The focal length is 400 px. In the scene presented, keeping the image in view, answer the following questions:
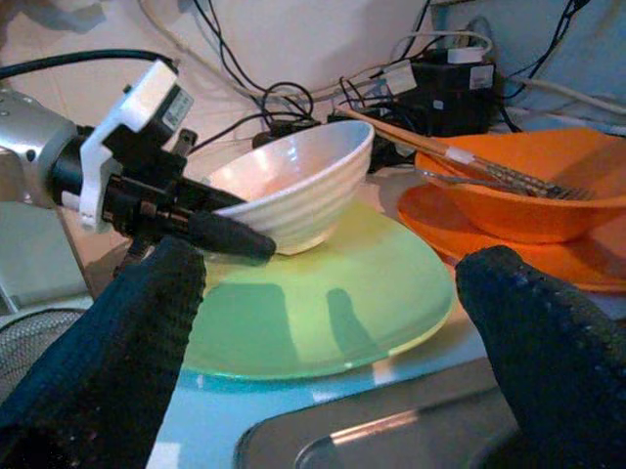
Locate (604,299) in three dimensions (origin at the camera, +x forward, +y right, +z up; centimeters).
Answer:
(24.2, 18.4, -4.4)

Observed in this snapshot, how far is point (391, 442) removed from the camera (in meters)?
0.172

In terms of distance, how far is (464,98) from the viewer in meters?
0.587

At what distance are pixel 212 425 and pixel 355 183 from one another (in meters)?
0.170

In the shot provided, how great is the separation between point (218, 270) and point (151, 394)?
237 millimetres

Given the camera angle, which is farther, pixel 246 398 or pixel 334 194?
pixel 334 194

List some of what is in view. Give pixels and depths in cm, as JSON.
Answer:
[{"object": "green plate", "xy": [333, 304], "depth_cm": 25.7}]

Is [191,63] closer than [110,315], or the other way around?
[110,315]

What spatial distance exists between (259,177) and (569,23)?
44.9 centimetres

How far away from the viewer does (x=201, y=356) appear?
0.734 ft

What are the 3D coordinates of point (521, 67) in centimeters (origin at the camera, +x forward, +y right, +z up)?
(57.0, 30.9, 23.8)

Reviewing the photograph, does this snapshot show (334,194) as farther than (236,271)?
No

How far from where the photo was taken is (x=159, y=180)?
0.787ft

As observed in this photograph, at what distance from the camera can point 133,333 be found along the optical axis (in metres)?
0.065

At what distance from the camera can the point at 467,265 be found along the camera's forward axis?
3.80 inches

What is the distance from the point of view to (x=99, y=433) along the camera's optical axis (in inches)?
2.26

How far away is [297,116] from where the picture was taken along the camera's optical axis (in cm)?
67.1

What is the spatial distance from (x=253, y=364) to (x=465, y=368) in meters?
0.113
